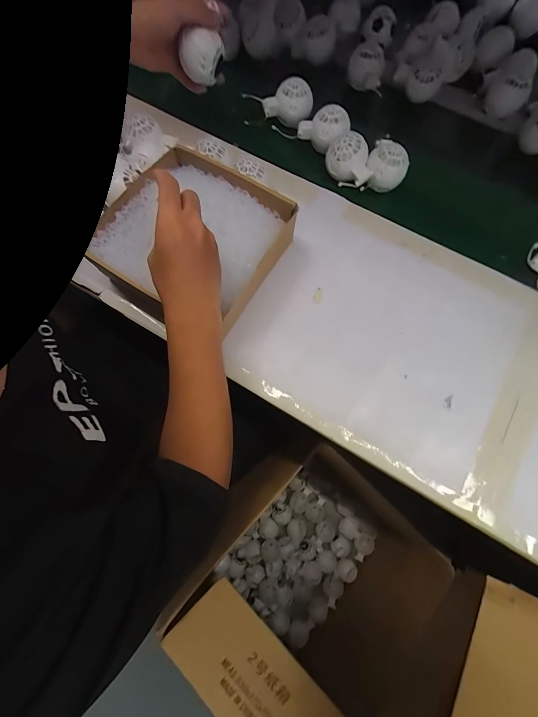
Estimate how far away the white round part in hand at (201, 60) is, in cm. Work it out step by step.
Edges: (201, 27), (201, 86)
Real size ≈ 8.4 cm
Size in pixels = 86 - 27 = 59 px
Focal length ≈ 290 px
Depth = focal length × real size / size in pixels = 290 × 8.4 / 59 = 41.3 cm
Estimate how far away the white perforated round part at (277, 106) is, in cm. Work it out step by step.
Edges: (242, 96), (313, 96)
Real size ≈ 11.9 cm
Size in pixels = 313 - 242 = 71 px
Depth = focal length × real size / size in pixels = 290 × 11.9 / 71 = 48.6 cm
